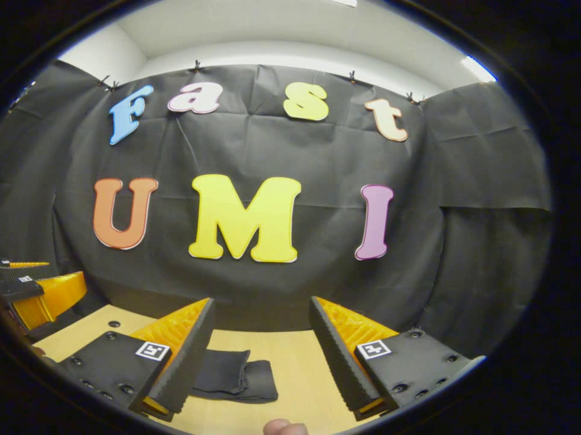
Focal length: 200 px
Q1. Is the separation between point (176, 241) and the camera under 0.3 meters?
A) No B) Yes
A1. A) No

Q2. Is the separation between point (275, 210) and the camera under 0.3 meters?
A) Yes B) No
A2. B) No

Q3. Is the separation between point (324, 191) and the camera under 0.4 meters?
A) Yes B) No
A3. B) No

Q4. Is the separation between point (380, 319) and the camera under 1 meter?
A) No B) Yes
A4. B) Yes

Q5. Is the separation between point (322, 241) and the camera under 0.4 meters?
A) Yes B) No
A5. B) No

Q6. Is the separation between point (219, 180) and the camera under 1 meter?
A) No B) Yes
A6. B) Yes

